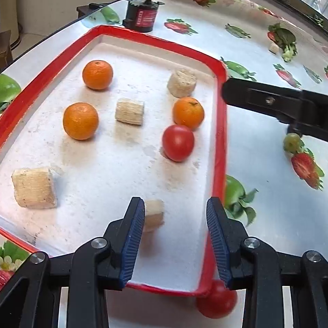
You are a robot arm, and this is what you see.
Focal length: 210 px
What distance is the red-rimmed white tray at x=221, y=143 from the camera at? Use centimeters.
20.6 cm

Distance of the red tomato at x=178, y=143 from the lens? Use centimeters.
18.8 cm

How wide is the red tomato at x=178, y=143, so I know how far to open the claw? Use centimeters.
3.0 cm

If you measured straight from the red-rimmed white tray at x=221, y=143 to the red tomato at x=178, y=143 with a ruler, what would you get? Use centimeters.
4.7 cm

